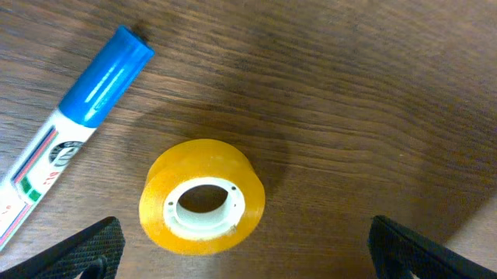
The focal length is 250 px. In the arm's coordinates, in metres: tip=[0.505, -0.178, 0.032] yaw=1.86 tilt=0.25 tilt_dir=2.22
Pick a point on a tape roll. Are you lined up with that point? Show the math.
Tape roll: pixel (203, 196)
Where the gripper would land: (236, 197)
Error right in the picture ≈ -0.015 m
Error up in the picture ≈ -0.010 m
Picture right, in the arm's axes = (cos(yaw), sin(yaw)) = (cos(1.86), sin(1.86)) = (-0.285, 0.958)
Picture up, in the arm's axes = (-sin(yaw), cos(yaw)) = (-0.958, -0.285)
Move = error right * picture right + error up * picture up = -0.015 * (-0.285, 0.958) + (-0.010) * (-0.958, -0.285) = (0.014, -0.012) m
Goal = tip + move = (0.505, -0.178) + (0.014, -0.012) = (0.519, -0.190) m
Distance to move = sqrt(0.014^2 + (-0.012)^2) = 0.018 m
Lined up (within 0.02 m)? 0.018 < 0.02, so yes
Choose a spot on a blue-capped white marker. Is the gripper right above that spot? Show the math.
Blue-capped white marker: pixel (78, 132)
Where the gripper would land: (236, 197)
Error right in the picture ≈ -0.059 m
Error up in the picture ≈ 0.034 m
Picture right, in the arm's axes = (cos(yaw), sin(yaw)) = (cos(1.86), sin(1.86)) = (-0.285, 0.958)
Picture up, in the arm's axes = (-sin(yaw), cos(yaw)) = (-0.958, -0.285)
Move = error right * picture right + error up * picture up = -0.059 * (-0.285, 0.958) + 0.034 * (-0.958, -0.285) = (-0.016, -0.066) m
Goal = tip + move = (0.505, -0.178) + (-0.016, -0.066) = (0.489, -0.244) m
Distance to move = sqrt((-0.016)^2 + (-0.066)^2) = 0.068 m
Lined up (within 0.02 m)? 0.068 >= 0.02, so no
